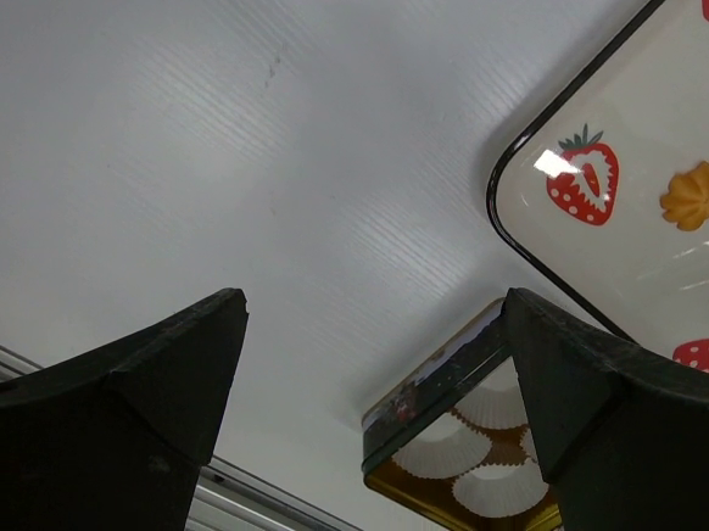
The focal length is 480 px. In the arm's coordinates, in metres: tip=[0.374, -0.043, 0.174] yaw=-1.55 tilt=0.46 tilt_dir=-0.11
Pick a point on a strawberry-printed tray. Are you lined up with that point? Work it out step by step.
Strawberry-printed tray: at (637, 193)
Spot straight below the gripper: (367, 163)
Gap right in the image ≈ 0.175 m
Gap up in the image ≈ -0.022 m
Image right, in the arm's axes = (cos(yaw), sin(yaw)) = (cos(-1.55), sin(-1.55)) = (0.021, -1.000)
Image up, in the arm's axes = (-sin(yaw), cos(yaw)) = (1.000, 0.021)
Move = gap right × image right + gap up × image up = 0.175 × (0.021, -1.000) + (-0.022) × (1.000, 0.021) = (-0.018, -0.175) m
Target = tip + move = (0.374, -0.043) + (-0.018, -0.175) = (0.356, -0.218) m
Distance to move = √((-0.018)² + (-0.175)²) = 0.176 m
Lined up (within 0.02 m)? 0.176 ≥ 0.02, so no
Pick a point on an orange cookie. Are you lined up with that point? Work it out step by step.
Orange cookie: at (697, 193)
Spot straight below the gripper: (367, 163)
Gap right in the image ≈ 0.215 m
Gap up in the image ≈ -0.021 m
Image right, in the arm's axes = (cos(yaw), sin(yaw)) = (cos(-1.55), sin(-1.55)) = (0.021, -1.000)
Image up, in the arm's axes = (-sin(yaw), cos(yaw)) = (1.000, 0.021)
Move = gap right × image right + gap up × image up = 0.215 × (0.021, -1.000) + (-0.021) × (1.000, 0.021) = (-0.016, -0.215) m
Target = tip + move = (0.374, -0.043) + (-0.016, -0.215) = (0.358, -0.258) m
Distance to move = √((-0.016)² + (-0.215)²) = 0.216 m
Lined up (within 0.02 m)? 0.216 ≥ 0.02, so no
